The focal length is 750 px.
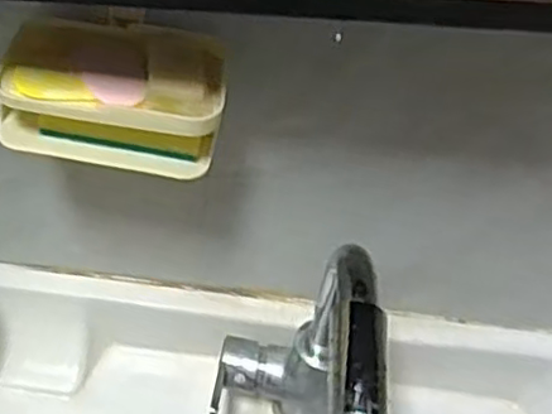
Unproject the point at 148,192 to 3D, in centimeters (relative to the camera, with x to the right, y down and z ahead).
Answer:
(-10.3, -1.1, 59.8)

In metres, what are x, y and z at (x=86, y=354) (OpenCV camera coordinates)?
(-0.175, 0.135, 0.687)

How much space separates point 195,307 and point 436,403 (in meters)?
0.21

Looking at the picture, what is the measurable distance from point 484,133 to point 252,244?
19.4 centimetres

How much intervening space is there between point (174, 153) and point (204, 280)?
0.25 metres

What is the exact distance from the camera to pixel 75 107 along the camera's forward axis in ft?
1.37

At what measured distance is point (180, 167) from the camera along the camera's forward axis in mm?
452

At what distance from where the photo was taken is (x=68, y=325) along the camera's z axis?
682mm

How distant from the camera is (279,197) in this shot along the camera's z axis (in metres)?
0.62

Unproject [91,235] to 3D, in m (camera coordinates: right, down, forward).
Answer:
(-0.161, 0.026, 0.646)

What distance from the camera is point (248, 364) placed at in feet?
2.10

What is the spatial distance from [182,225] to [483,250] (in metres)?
0.23

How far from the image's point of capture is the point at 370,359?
1.393ft

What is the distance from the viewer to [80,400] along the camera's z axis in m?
0.69

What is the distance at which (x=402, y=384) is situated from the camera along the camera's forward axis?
69.1 centimetres

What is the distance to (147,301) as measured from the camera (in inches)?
27.12

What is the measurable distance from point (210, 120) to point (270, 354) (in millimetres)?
275

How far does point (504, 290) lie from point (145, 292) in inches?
11.48
